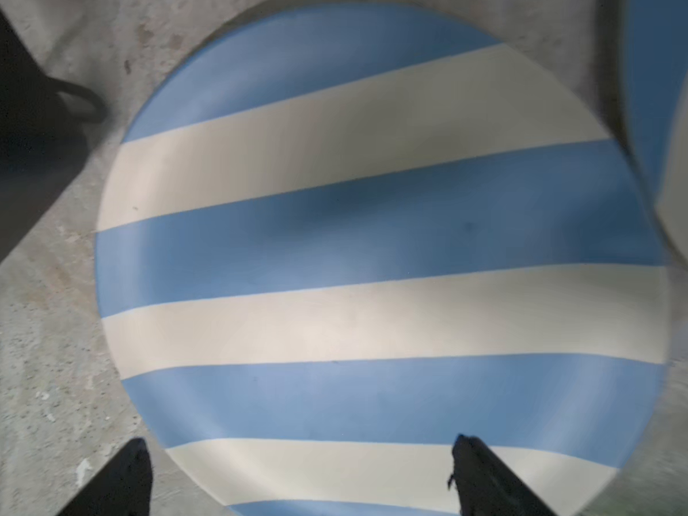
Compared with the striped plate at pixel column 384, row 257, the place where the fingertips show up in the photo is lower.
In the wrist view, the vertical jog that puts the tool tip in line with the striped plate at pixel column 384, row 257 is 1.9 cm up.
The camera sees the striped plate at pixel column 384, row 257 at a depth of 14.2 cm.
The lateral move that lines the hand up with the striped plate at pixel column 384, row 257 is 3.2 cm to the right.
